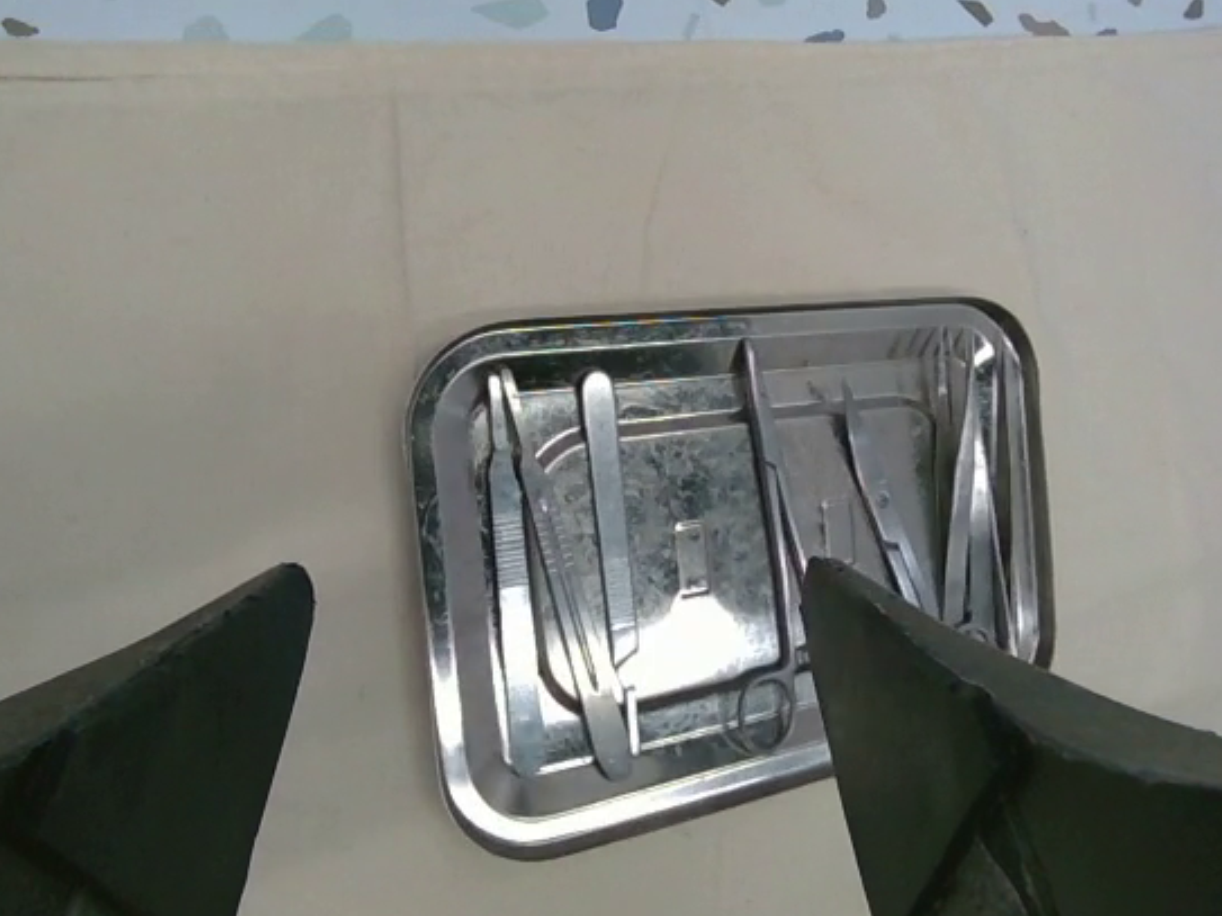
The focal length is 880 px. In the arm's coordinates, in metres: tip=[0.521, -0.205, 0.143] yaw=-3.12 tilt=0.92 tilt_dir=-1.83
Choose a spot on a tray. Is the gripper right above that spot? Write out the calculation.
Tray: pixel (705, 597)
Where the gripper would land: (436, 525)
Offset right in the image ≈ 0.091 m
Offset up in the image ≈ -0.026 m
Image right, in the arm's axes = (cos(yaw), sin(yaw)) = (cos(-3.12), sin(-3.12)) = (-1.000, -0.022)
Image up, in the arm's axes = (-sin(yaw), cos(yaw)) = (0.022, -1.000)
Move = offset right · image right + offset up · image up = 0.091 · (-1.000, -0.022) + (-0.026) · (0.022, -1.000) = (-0.092, 0.024) m
Target = tip + move = (0.521, -0.205) + (-0.092, 0.024) = (0.429, -0.181) m
Distance to move = √((-0.092)² + 0.024²) = 0.095 m
Lined up (within 0.02 m)? 0.095 ≥ 0.02, so no
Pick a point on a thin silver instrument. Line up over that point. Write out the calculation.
Thin silver instrument: pixel (599, 399)
Where the gripper would land: (436, 525)
Offset right in the image ≈ 0.053 m
Offset up in the image ≈ 0.039 m
Image right, in the arm's axes = (cos(yaw), sin(yaw)) = (cos(-3.12), sin(-3.12)) = (-1.000, -0.022)
Image up, in the arm's axes = (-sin(yaw), cos(yaw)) = (0.022, -1.000)
Move = offset right · image right + offset up · image up = 0.053 · (-1.000, -0.022) + 0.039 · (0.022, -1.000) = (-0.052, -0.040) m
Target = tip + move = (0.521, -0.205) + (-0.052, -0.040) = (0.469, -0.245) m
Distance to move = √((-0.052)² + (-0.040)²) = 0.066 m
Already lined up (within 0.02 m)? 0.066 ≥ 0.02, so no
